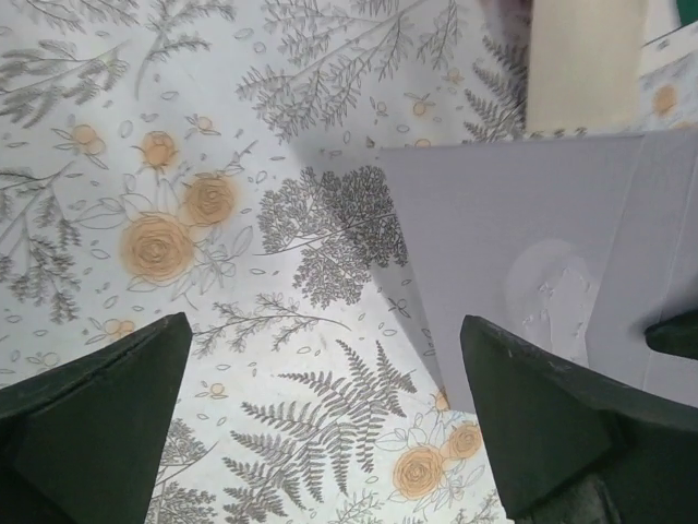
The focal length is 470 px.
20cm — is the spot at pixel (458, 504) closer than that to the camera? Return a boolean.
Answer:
false
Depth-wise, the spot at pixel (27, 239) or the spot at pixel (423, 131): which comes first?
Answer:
spot at pixel (27, 239)
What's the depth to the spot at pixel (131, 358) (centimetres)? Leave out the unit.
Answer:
10.5
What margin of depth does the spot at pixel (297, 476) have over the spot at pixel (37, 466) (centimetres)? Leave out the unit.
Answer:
23.8
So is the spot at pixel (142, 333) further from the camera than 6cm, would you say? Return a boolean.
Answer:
true
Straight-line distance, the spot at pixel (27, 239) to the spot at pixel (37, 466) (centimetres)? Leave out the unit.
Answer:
21.7
